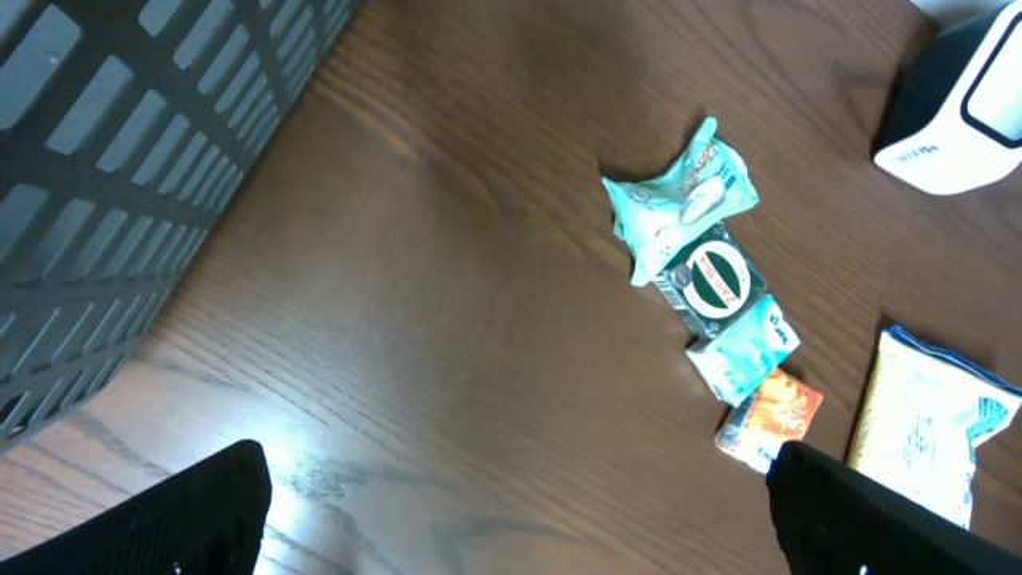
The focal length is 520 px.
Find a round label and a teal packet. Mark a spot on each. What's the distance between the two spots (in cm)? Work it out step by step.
Round label: pixel (722, 280), depth ≈ 37.6 cm
Teal packet: pixel (668, 206), depth ≈ 35.5 cm
Offset in the image plane ≈ 6.8 cm
Depth offset = 37.6 − 35.5 = 2.1 cm
Straight-line distance = √(offset in the image plane² + depth offset²) = √(6.8² + 2.1²) = 7.1 cm
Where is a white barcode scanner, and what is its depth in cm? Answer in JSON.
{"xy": [949, 149], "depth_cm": 39.2}
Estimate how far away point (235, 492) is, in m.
0.088
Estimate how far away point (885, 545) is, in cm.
6.3
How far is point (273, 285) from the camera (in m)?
0.328
